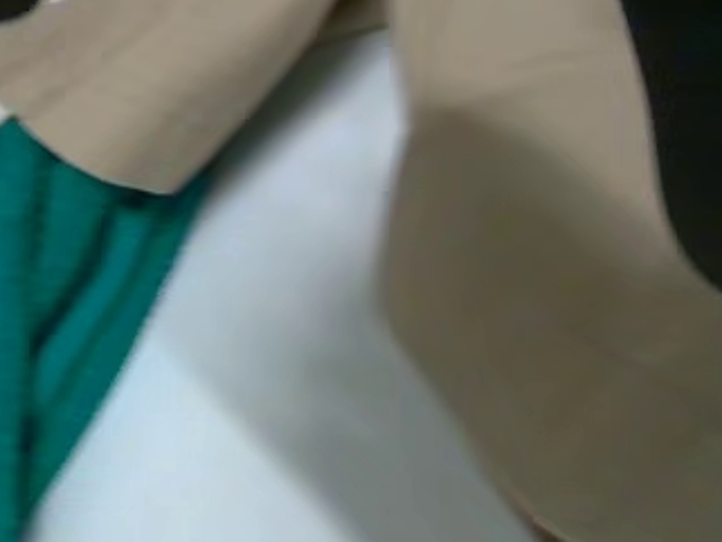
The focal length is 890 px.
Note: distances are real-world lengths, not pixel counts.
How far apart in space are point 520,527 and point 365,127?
0.502ft

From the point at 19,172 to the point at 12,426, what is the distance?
0.099 metres

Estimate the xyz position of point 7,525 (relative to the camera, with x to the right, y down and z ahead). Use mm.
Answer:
(-118, 85, 286)

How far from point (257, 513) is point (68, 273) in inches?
4.64

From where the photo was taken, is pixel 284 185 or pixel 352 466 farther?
pixel 284 185

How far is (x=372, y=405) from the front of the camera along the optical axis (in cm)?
26.6

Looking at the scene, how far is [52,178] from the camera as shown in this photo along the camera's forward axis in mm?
330

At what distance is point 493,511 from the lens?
0.237 meters

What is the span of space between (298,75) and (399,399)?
0.153 m

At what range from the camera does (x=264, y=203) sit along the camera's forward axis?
12.89 inches

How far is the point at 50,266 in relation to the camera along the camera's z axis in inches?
12.55

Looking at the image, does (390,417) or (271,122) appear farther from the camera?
(271,122)

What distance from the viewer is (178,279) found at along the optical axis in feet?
1.081

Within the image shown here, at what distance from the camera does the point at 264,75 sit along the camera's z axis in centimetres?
32.4

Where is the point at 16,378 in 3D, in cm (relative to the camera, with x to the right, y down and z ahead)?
(-12.0, 3.8, 29.8)

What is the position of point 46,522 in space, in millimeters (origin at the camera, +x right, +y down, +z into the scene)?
(-110, 88, 300)

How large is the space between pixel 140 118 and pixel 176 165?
0.073ft

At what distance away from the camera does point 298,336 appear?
0.290 meters

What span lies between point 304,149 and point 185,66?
0.055m

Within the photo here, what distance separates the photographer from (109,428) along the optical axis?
1.014 ft
